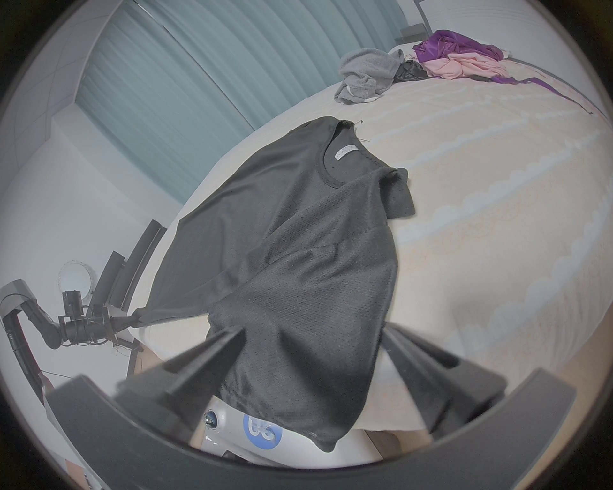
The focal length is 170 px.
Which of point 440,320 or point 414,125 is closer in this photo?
point 440,320

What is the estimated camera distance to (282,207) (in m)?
0.197

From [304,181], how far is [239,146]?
1.039 m

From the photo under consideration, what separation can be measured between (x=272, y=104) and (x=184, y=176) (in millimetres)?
1472

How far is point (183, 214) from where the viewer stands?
67.6 cm

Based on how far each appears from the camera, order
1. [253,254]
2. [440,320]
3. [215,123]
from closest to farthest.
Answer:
[440,320], [253,254], [215,123]

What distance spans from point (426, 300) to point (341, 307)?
0.166 ft

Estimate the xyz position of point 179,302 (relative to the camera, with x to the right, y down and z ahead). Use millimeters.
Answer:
(-201, 91, 215)

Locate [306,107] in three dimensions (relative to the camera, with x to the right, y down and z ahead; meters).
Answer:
(0.000, -0.627, 0.618)

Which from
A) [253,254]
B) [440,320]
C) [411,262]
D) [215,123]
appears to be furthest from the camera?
[215,123]

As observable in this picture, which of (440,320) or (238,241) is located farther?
(238,241)

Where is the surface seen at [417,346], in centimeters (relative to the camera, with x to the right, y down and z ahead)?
(5.4, 4.9, 6.3)

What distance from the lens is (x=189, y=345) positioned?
158mm

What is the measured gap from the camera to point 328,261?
120mm

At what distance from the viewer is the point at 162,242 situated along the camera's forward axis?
0.657 meters

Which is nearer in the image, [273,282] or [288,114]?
[273,282]

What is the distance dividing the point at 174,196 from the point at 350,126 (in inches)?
110.10

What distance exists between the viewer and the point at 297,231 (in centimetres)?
14.6

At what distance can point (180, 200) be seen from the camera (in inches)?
83.04

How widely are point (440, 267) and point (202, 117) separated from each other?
2.050m

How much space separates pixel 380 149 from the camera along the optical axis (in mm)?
174

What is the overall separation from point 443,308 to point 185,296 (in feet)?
0.993

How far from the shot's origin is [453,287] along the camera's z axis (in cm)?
7.4
